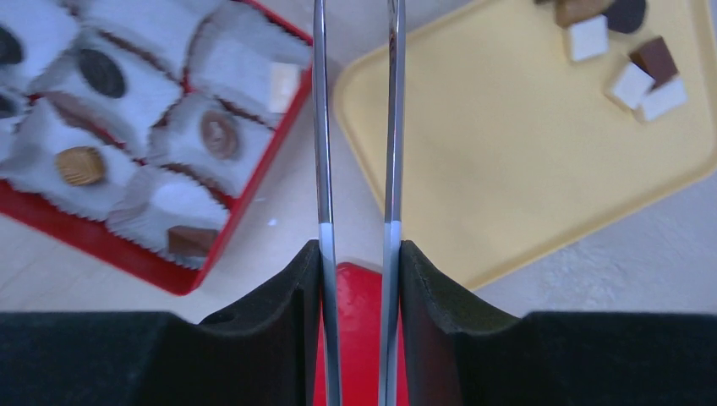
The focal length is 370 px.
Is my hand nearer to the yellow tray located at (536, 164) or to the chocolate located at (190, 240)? chocolate
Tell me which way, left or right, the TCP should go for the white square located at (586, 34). right
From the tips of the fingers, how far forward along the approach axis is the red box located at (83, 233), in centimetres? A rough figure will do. 7
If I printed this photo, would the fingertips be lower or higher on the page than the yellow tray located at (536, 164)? lower
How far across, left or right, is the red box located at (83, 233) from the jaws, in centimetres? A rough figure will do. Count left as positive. 20
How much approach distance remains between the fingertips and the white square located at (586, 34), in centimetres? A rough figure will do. 20
